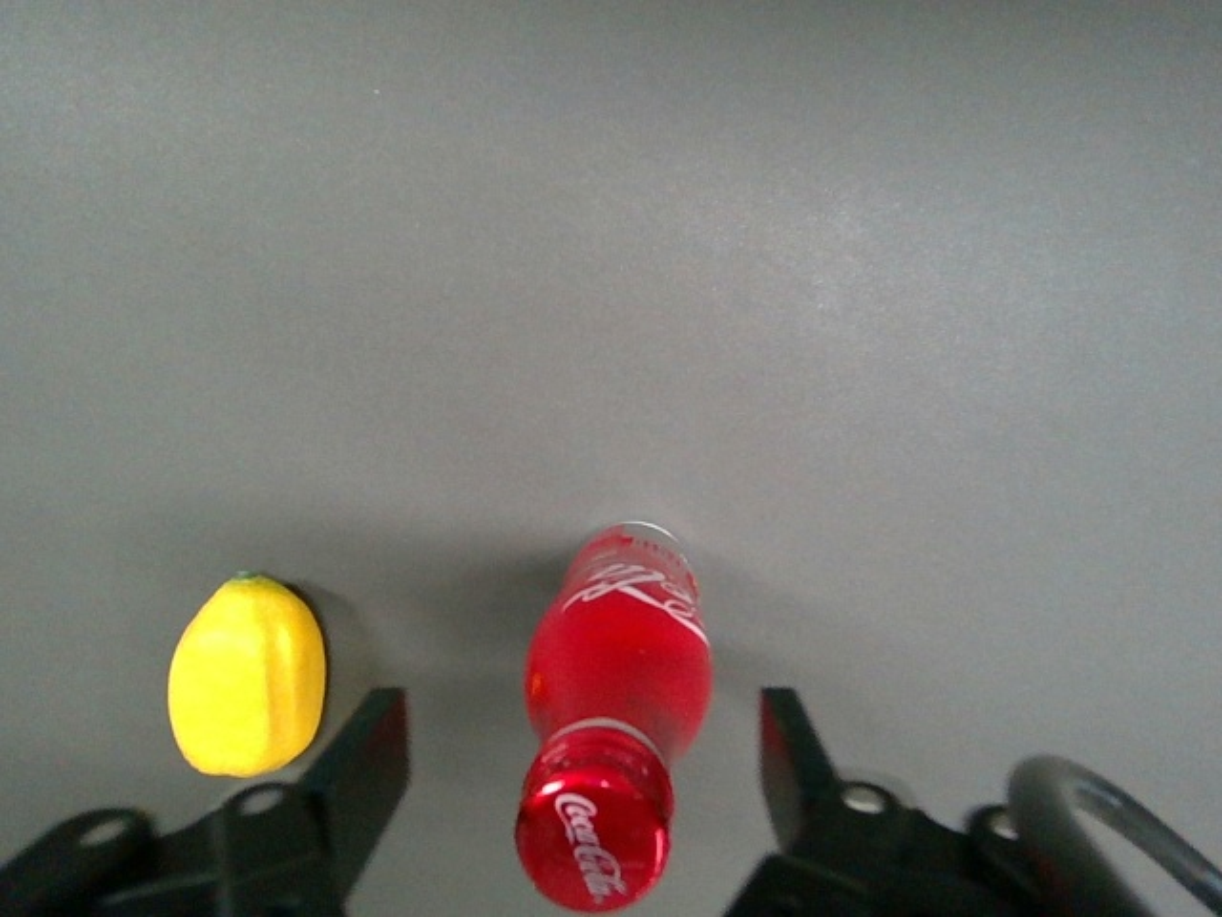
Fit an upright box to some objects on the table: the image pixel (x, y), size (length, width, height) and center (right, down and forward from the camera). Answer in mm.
1. red coca-cola bottle: [619, 675]; [42, 34, 186]; [4, 47, 207] mm

